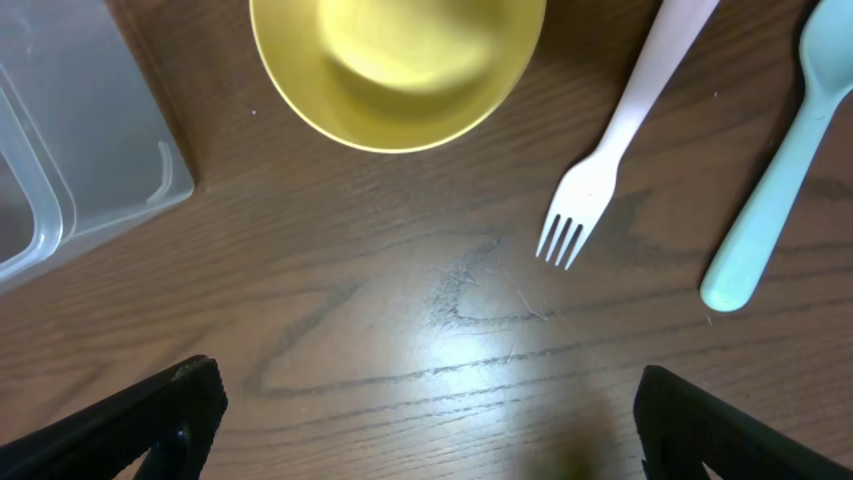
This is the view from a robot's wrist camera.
Q: Relative to the gripper, where exactly is the fork at <607, 159>: left/right, above/below, ahead/behind (centimetres)? Reply in plain English.
A: The move is 8.7 cm to the right, 2.0 cm up and 13.1 cm forward.
Q: Is 9 cm more than the distance from the fingertips to the yellow bowl at <397, 67>?
A: No
